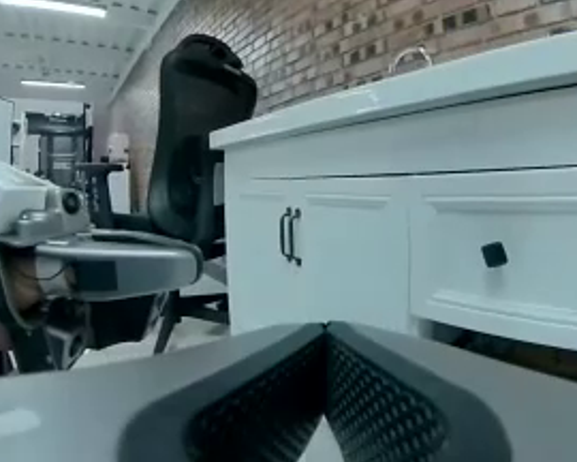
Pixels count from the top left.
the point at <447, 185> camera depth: 41 cm
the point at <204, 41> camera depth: 105 cm
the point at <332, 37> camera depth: 112 cm
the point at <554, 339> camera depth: 32 cm
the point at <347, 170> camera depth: 56 cm
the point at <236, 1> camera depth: 175 cm
